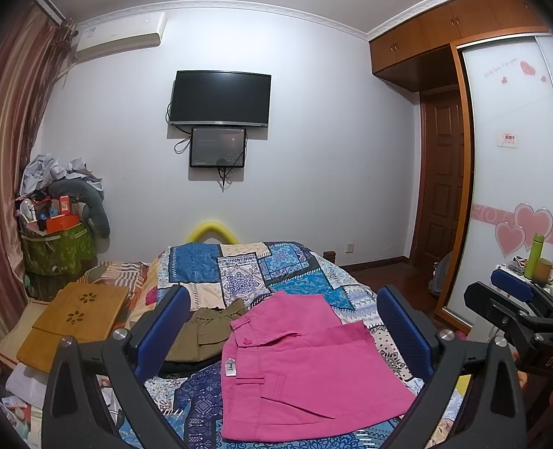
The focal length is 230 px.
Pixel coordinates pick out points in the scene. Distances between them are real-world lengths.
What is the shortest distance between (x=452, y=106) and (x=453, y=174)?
0.710 meters

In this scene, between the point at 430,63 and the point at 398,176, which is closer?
the point at 430,63

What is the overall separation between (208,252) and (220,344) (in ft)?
1.693

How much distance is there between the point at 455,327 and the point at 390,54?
7.634 feet

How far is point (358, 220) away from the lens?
2048 millimetres

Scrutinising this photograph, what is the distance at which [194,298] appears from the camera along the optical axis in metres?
0.733

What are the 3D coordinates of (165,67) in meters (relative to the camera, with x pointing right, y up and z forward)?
(-0.877, 1.215, 1.269)

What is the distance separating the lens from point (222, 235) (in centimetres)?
169.3

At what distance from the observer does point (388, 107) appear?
187.0 cm

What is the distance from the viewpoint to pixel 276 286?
815 mm

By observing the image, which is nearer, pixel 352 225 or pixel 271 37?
pixel 271 37

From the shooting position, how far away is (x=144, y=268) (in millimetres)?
968

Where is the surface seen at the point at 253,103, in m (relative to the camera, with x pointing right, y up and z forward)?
(-0.178, 0.895, 1.477)

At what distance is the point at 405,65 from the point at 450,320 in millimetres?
2101

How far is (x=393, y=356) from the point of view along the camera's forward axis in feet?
1.409

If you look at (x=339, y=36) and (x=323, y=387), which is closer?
(x=323, y=387)

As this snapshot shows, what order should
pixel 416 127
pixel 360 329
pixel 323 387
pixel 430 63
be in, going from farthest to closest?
pixel 416 127 > pixel 430 63 > pixel 360 329 > pixel 323 387

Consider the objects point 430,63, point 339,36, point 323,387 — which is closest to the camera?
point 323,387

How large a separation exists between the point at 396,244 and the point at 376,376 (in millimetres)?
2297

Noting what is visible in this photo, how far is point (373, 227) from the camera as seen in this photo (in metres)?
2.123

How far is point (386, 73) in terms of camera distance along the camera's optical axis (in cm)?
163.5

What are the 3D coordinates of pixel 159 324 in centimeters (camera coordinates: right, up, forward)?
(-5.1, -4.3, 8.1)

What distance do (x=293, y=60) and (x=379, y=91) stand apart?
94.5 cm
